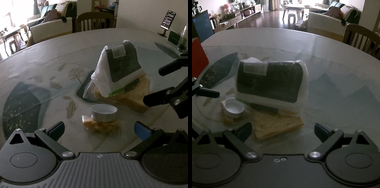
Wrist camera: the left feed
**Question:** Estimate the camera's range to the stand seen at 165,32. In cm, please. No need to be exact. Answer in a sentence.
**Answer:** The camera is separated from the stand seen at 165,32 by 55 cm.

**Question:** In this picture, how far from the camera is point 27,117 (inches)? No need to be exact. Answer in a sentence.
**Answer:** Seen from the camera, point 27,117 lies at a depth of 7 in.

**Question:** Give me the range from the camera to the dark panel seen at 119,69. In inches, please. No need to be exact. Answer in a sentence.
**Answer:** Along the camera's viewing axis, the dark panel seen at 119,69 is 6 in out.

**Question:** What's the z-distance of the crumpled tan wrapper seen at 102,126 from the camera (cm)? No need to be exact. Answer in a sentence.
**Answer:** The crumpled tan wrapper seen at 102,126 appears at a camera distance of 15 cm.

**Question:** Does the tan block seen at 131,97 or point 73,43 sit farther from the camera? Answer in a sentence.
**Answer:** Of the tan block seen at 131,97 and point 73,43, the one sitting further away is point 73,43.

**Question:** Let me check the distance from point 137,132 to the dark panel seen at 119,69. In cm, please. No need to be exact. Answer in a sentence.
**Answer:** The dark panel seen at 119,69 lies at a distance from point 137,132 of about 9 cm.

